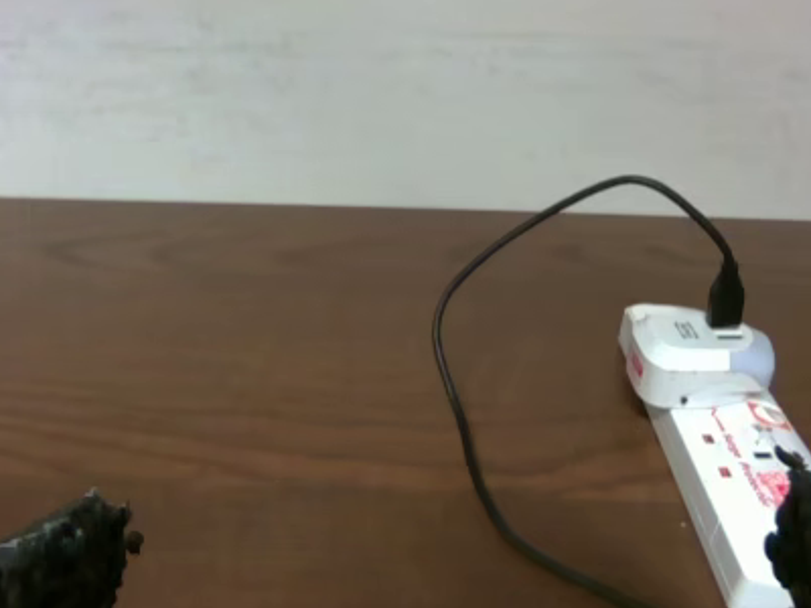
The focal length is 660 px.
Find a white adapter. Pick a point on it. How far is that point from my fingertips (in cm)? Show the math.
Where the fingertips would meet: pixel (428, 550), depth ≈ 9.5 cm
White adapter: pixel (700, 369), depth ≈ 33.0 cm
Ahead = object depth − fingertip depth = 33.0 − 9.5 = 23.5 cm
Right of the fingertips ≈ 13.6 cm
Down from the fingertips ≈ -0.4 cm
Total distance = √(ahead² + right² + down²) = √(23.5² + 13.6² + (-0.4)²) = 27.2 cm
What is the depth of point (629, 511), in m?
0.31
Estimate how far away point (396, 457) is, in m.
0.34
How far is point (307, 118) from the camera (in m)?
0.56
